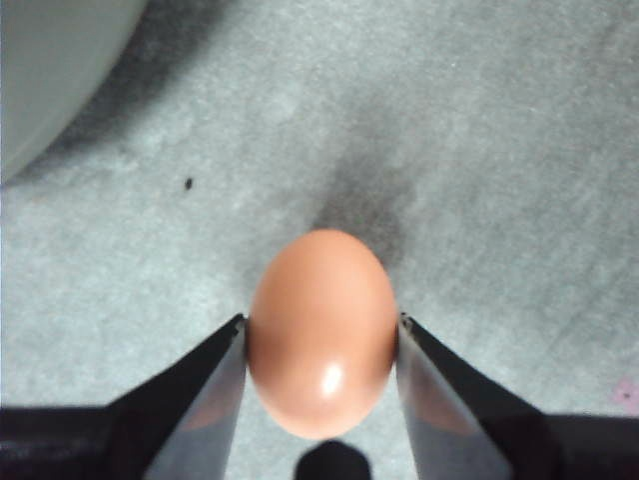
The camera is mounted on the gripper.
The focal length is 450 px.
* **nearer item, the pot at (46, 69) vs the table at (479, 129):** The pot
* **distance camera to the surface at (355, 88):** 0.140m
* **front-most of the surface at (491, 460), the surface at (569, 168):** The surface at (491, 460)
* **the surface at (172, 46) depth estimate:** 0.141m
